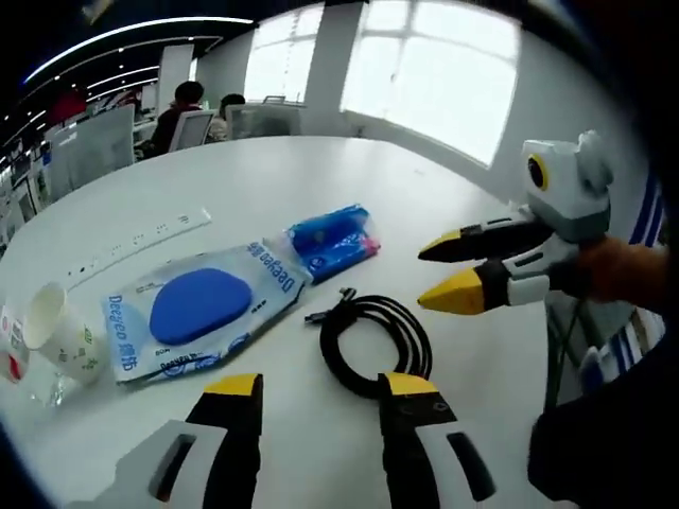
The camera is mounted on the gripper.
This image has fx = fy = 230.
> I need to know which of pixel (222, 240) and pixel (332, 88) is farther from the camera. Reply in plain English.
Of pixel (222, 240) and pixel (332, 88), the one with the larger depth is pixel (332, 88).
> What's the camera's distance to pixel (336, 343) (inches)? Reply in plain English.
The distance from the camera to pixel (336, 343) is 7.8 inches.
> Find the distance between pixel (320, 90) and the camera. Measure in inches. Reply in plain English.
From where the picture was taken, pixel (320, 90) is about 92.5 inches away.
> Of pixel (212, 443) and pixel (219, 270), which lies nearer to the camera? Reply in plain English.
Comparing pixel (212, 443) with pixel (219, 270), the nearer to the camera is pixel (212, 443).
> Depth reading at pixel (213, 92) (inches)? Reply in plain English.
Judging by eye, pixel (213, 92) is 135.7 inches from the camera.
> Between pixel (212, 443) and pixel (332, 88), what's the distance (inches)? Reply in plain English.
Taking depth into account, pixel (212, 443) and pixel (332, 88) are 127.8 inches apart.
